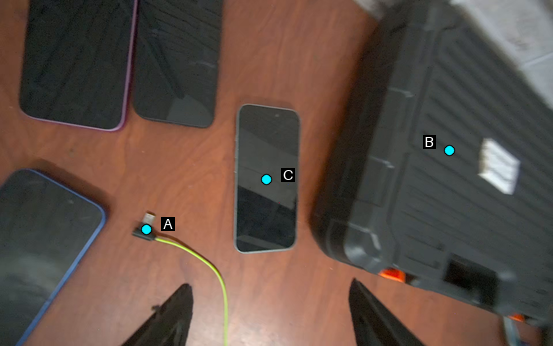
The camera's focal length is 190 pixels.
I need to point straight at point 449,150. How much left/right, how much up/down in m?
right by 0.185 m and up by 0.021 m

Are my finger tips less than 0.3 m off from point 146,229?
yep

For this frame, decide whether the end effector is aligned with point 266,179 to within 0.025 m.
yep

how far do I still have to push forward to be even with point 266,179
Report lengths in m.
0.132 m

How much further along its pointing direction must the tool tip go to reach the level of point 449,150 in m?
0.131 m

